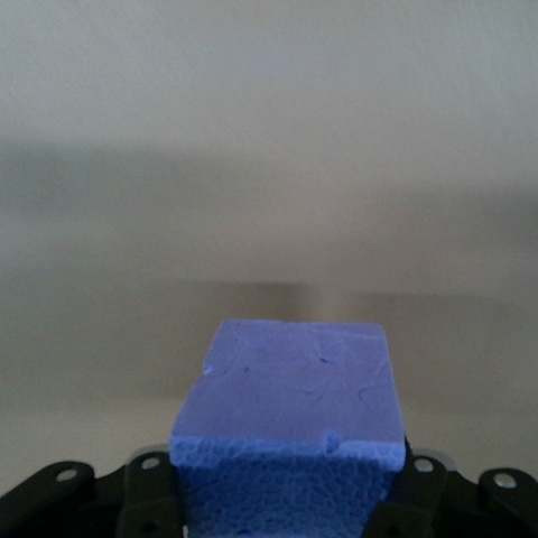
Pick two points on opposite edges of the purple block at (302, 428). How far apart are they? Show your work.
Actual span ~ 5.8 cm
Edge pixels: (174, 428), (402, 428)
Apparent span = 402 - 174 = 228 px
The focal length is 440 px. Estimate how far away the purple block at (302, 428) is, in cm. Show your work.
Depth = focal length * actual span / apparent span = 440 * 5.8 / 228 = 11.2 cm
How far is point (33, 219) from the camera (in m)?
0.216
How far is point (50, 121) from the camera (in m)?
0.200
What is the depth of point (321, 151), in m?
0.207
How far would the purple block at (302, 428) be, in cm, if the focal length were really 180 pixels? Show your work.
Depth = focal length * actual span / apparent span = 180 * 5.8 / 228 = 4.6 cm
